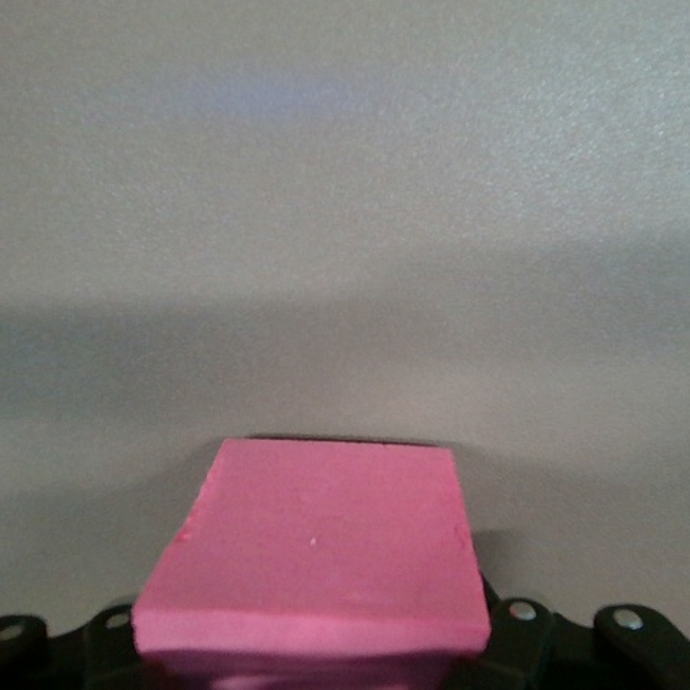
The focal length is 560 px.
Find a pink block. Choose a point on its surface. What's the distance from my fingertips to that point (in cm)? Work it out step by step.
Where the fingertips would meet: pixel (334, 549), depth: about 16.4 cm
Pink block: pixel (318, 568), depth: about 10.1 cm
Ahead = object depth - fingertip depth = 10.1 - 16.4 = -6.3 cm
Right of the fingertips: about 0.1 cm
Down from the fingertips: about -1.9 cm
Straight-line distance = sqrt(ahead^2 + right^2 + down^2) = sqrt((-6.3)^2 + 0.1^2 + (-1.9)^2) = 6.6 cm
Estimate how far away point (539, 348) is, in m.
0.15
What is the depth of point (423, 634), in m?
0.09
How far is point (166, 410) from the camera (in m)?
0.15
